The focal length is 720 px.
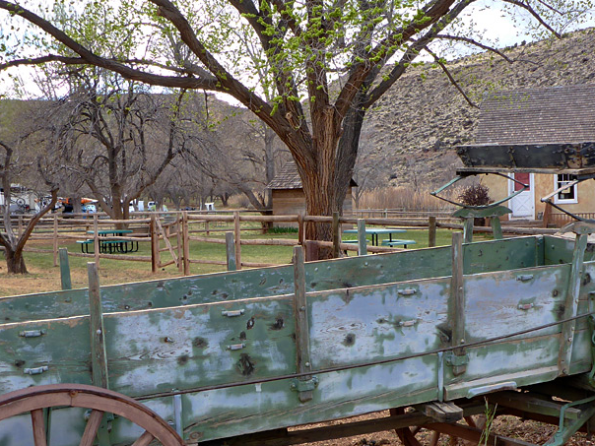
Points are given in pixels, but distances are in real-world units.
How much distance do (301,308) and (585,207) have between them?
25.7 m

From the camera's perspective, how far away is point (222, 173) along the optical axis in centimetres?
3433

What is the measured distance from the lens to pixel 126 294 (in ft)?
13.4

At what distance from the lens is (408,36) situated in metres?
11.0

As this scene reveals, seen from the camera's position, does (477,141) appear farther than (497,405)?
Yes

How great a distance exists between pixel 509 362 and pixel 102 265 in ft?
52.2

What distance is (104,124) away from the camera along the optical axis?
2329 cm

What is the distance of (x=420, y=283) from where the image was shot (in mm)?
3413

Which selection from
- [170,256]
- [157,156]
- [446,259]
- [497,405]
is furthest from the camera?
[157,156]

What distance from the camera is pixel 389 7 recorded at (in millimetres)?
9607

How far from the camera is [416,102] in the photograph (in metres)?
72.2

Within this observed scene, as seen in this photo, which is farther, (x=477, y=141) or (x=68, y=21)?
(x=477, y=141)

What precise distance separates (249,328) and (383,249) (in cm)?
996

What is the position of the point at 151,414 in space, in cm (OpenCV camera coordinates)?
(-56, 74, 276)

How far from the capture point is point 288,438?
3.55 m

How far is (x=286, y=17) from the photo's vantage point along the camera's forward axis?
35.7ft

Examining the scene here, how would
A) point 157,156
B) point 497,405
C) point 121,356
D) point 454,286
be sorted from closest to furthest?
point 121,356 < point 454,286 < point 497,405 < point 157,156

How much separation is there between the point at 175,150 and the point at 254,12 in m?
16.1

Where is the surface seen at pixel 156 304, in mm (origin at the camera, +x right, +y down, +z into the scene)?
(-797, 466, 4105)

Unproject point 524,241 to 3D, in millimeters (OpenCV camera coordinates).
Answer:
(1695, 140, 5273)

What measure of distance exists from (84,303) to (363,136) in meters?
57.9

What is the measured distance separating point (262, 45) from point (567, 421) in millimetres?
9849

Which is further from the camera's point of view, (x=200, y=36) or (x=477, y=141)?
(x=477, y=141)
